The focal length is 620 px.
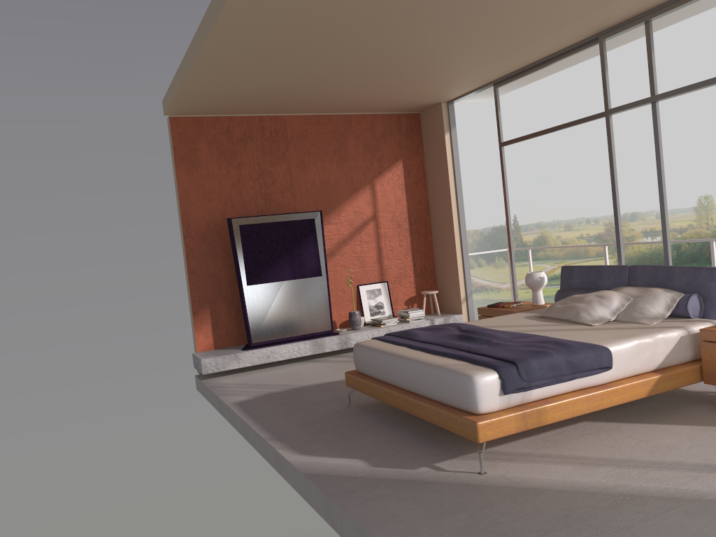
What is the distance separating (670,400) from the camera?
15.1 feet

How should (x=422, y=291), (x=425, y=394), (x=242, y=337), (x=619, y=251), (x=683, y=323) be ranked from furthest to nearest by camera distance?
(x=422, y=291) → (x=242, y=337) → (x=619, y=251) → (x=683, y=323) → (x=425, y=394)

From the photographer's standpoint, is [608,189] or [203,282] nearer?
[203,282]

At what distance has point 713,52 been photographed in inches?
881

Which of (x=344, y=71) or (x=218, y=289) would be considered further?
(x=218, y=289)

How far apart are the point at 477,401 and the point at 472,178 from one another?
2201cm

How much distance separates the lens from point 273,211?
7.99m

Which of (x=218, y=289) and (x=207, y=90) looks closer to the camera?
(x=207, y=90)

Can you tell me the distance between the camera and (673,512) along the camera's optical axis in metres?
2.92

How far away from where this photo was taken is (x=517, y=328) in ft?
16.7

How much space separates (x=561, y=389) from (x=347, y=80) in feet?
13.8

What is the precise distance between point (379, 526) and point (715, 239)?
4.64m

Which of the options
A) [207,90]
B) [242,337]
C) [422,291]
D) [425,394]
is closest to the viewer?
[425,394]

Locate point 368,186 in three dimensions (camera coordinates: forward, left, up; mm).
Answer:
(8541, -149, 1132)

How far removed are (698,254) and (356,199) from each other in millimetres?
19234

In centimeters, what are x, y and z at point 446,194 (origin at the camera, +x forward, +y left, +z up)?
(850, -121, 101)

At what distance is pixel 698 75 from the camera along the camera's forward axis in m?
22.5

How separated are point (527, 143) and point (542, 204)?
96.6 inches

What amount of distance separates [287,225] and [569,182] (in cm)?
1886

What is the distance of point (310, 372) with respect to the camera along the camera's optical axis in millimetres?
7023

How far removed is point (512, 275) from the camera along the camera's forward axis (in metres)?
7.62

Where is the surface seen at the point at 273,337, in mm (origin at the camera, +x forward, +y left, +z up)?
(7479, 1025, -831)

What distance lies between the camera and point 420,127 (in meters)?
8.88
